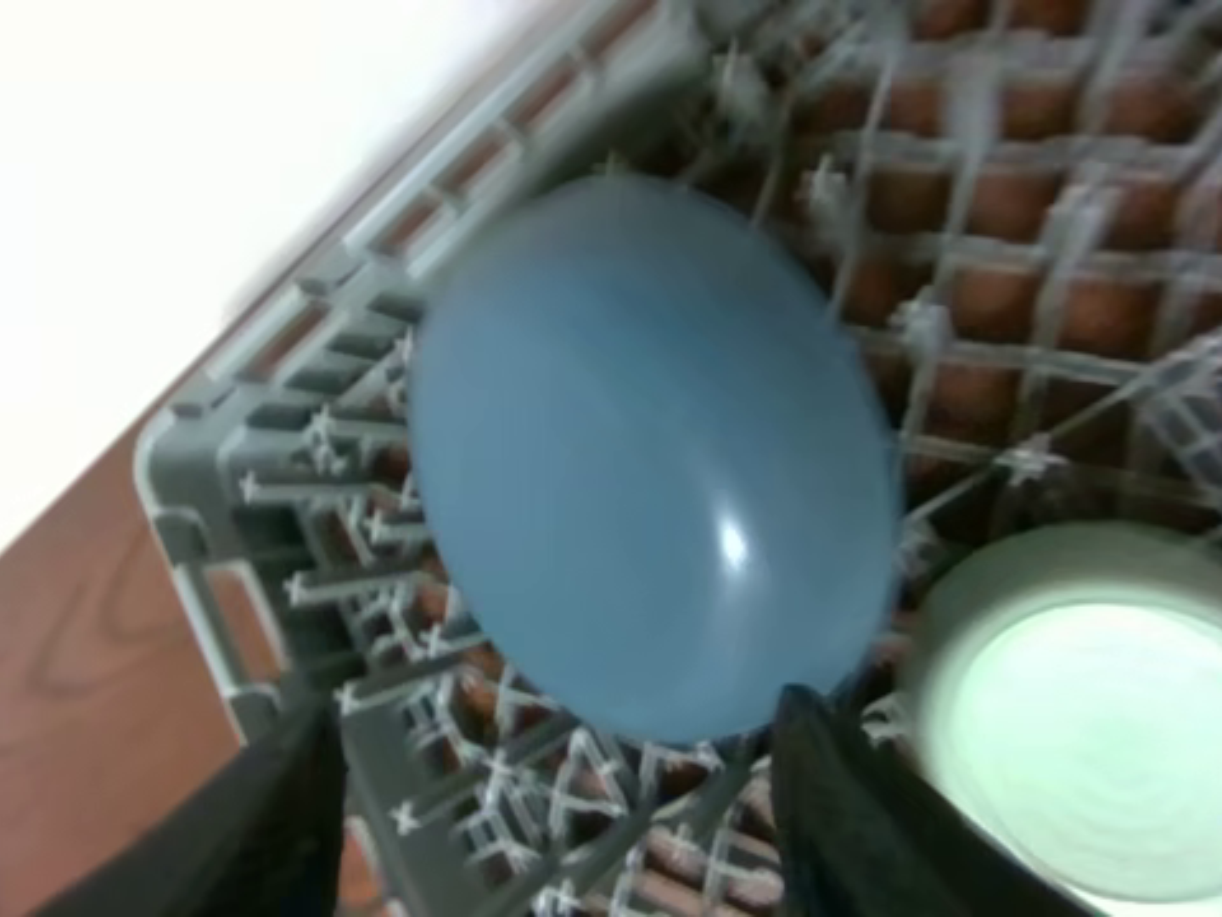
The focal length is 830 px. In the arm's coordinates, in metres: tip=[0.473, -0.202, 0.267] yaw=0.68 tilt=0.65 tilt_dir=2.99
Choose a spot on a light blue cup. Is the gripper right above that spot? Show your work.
Light blue cup: pixel (653, 444)
Going straight down, the gripper lands at: (808, 599)
Gap right in the picture ~ -0.039 m
Gap up in the picture ~ 0.043 m
Picture right, in the arm's axes = (cos(yaw), sin(yaw)) = (cos(0.68), sin(0.68)) = (0.778, 0.629)
Picture up, in the arm's axes = (-sin(yaw), cos(yaw)) = (-0.629, 0.778)
Move = gap right * picture right + gap up * picture up = -0.039 * (0.778, 0.629) + 0.043 * (-0.629, 0.778) = (-0.057, 0.009) m
New position = tip + move = (0.473, -0.202) + (-0.057, 0.009) = (0.416, -0.193) m
Distance to move = sqrt((-0.057)**2 + 0.009**2) = 0.058 m
Lined up (within 0.02 m)? 0.058 >= 0.02, so no
